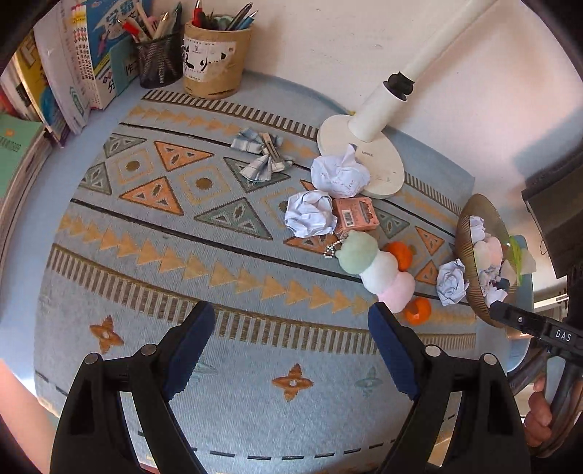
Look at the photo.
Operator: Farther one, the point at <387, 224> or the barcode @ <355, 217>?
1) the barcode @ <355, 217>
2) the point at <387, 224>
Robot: 2
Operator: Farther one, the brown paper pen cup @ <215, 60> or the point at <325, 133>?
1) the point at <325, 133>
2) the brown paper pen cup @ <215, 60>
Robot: 1
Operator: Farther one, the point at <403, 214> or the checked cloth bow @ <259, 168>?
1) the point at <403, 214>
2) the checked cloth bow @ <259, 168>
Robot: 1
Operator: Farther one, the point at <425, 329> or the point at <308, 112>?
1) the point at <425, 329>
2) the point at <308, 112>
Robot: 2
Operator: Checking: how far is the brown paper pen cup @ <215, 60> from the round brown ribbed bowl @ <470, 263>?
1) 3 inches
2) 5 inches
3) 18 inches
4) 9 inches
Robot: 3
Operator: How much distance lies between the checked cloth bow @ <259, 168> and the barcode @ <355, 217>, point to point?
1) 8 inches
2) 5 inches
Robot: 2
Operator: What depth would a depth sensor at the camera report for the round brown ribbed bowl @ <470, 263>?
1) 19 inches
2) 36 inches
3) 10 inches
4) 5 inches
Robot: 3
